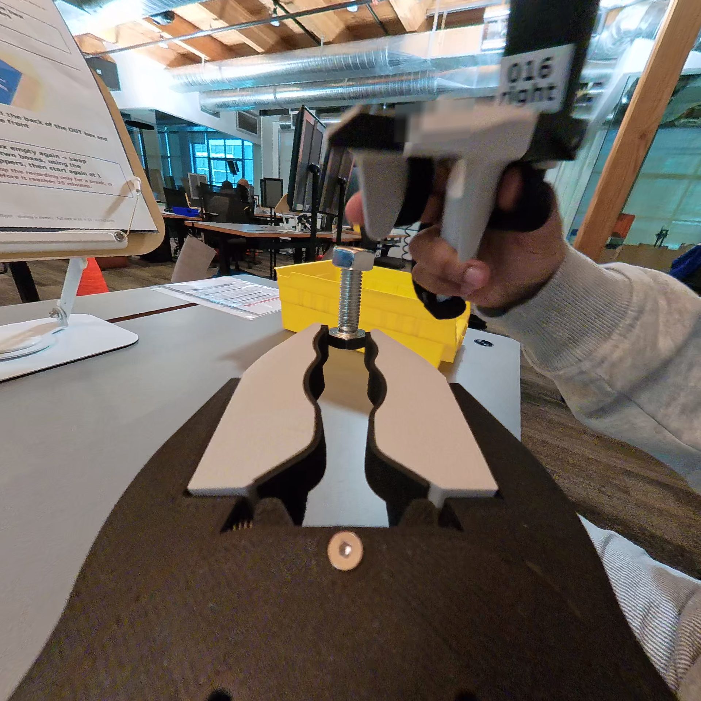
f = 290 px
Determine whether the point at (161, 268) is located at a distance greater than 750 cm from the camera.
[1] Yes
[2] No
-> 2
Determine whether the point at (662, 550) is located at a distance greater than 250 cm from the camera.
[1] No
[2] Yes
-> 1
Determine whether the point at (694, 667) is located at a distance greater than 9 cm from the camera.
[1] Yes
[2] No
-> 1
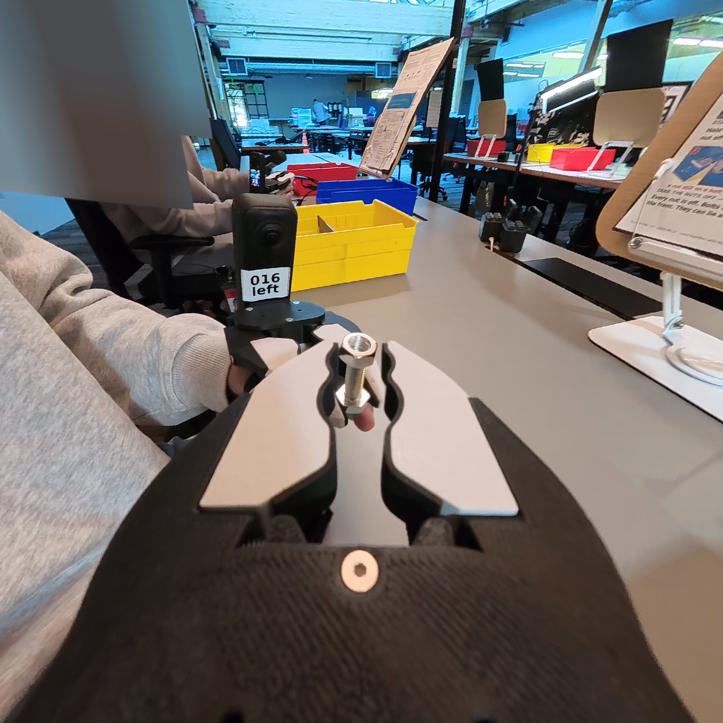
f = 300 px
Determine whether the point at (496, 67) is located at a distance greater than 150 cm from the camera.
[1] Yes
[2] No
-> 1
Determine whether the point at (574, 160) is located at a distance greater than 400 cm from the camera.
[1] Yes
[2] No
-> 2
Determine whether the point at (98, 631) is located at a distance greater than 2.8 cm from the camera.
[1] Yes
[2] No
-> 1
